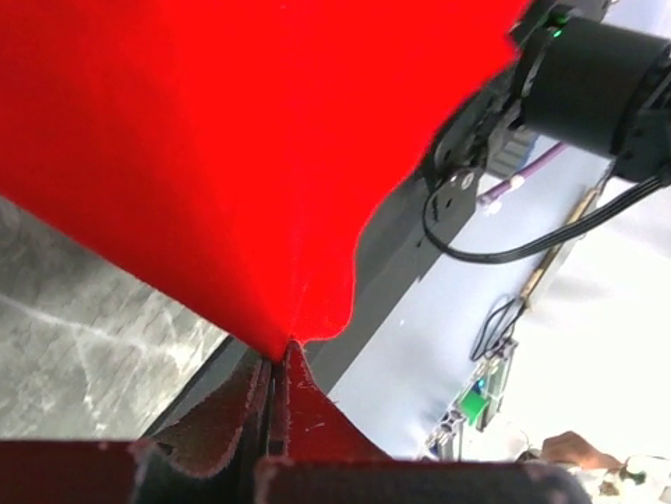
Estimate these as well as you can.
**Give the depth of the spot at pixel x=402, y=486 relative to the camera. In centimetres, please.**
It's about 3 cm away.

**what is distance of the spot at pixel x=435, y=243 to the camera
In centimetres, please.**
It's roughly 31 cm from the lens.

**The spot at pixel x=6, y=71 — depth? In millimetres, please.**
That's 96 mm.

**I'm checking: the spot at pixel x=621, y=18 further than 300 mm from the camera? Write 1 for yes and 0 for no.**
1

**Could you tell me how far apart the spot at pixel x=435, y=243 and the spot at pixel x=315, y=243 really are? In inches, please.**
Roughly 7 in.

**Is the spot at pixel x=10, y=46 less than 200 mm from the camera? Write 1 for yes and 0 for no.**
1

